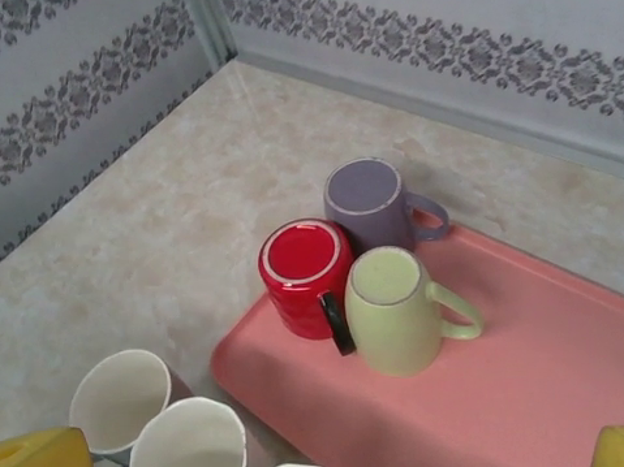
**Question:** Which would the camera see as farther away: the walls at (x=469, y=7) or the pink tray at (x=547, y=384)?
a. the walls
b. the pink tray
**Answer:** a

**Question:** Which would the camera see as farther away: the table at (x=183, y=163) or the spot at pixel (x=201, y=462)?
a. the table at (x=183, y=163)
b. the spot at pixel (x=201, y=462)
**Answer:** a

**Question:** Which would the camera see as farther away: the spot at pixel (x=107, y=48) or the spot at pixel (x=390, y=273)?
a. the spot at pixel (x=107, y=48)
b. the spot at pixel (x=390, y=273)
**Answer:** a

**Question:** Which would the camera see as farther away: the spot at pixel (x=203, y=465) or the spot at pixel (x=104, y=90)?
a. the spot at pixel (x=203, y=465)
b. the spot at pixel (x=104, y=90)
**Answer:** b

